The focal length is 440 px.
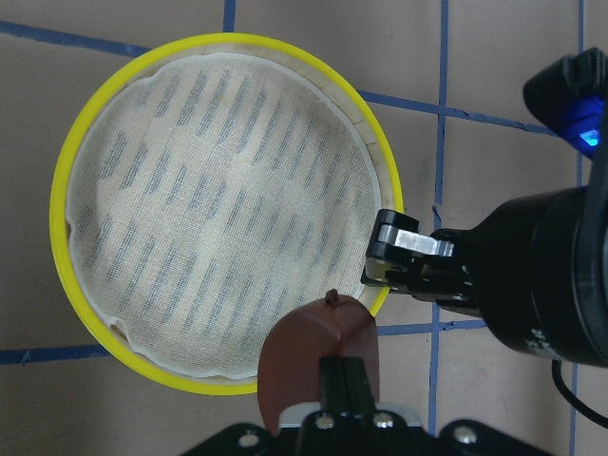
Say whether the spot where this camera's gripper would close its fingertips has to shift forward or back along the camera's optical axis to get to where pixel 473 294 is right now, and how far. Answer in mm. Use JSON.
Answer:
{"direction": "forward", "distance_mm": 40}

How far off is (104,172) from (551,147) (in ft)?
1.732

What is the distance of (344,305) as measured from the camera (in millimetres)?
179

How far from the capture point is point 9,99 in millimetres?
317

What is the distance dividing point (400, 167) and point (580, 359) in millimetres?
320

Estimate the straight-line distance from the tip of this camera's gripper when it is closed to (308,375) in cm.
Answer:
1.5

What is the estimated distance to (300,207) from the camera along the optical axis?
319mm

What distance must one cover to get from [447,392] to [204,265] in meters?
0.336

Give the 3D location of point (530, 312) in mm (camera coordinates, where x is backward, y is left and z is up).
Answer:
(-169, -86, -32)

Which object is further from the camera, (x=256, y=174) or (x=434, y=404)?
(x=434, y=404)

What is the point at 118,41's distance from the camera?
0.347m

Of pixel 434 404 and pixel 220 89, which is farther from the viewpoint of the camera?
pixel 434 404

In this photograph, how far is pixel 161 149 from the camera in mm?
280

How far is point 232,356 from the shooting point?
11.50 inches

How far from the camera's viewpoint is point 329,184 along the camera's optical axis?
329 millimetres

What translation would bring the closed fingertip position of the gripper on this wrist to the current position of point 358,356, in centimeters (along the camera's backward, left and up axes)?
(-0.9, -0.8, 0.9)

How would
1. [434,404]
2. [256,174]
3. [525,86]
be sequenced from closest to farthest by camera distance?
[525,86], [256,174], [434,404]

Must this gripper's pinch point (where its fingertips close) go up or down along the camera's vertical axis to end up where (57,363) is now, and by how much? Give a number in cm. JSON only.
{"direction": "down", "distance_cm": 4.3}

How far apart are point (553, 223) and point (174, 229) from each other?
8.36 inches

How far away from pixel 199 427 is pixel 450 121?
1.310ft

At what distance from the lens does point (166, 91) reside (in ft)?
0.907

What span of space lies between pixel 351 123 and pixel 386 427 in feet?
0.802

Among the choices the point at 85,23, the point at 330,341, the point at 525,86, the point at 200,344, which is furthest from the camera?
the point at 85,23

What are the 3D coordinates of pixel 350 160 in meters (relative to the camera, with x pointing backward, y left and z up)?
(-0.331, -0.033, 0.052)

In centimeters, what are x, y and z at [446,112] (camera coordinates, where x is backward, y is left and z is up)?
(-48.7, -15.5, 13.0)

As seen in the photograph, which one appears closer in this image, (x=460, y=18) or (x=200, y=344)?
(x=200, y=344)

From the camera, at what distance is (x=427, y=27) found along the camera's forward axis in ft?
1.562
